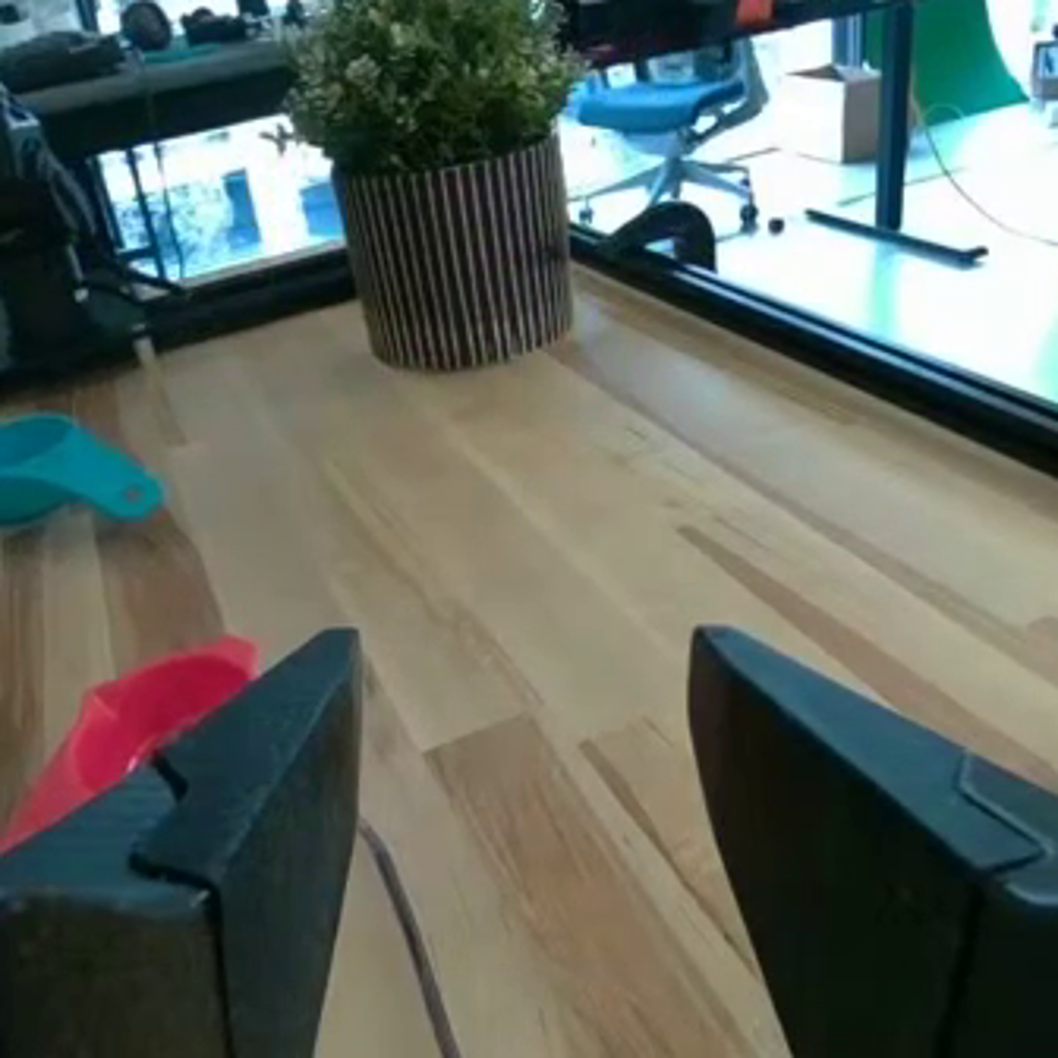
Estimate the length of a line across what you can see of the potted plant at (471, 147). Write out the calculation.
Actual span: about 13.9 cm
Opposite edges: (308, 142), (560, 151)
Span in the image = sqrt((560 - 308)^2 + (151 - 142)^2) = 252 px
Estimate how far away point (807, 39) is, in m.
3.698
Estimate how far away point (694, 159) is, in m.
3.851
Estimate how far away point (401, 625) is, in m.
0.386
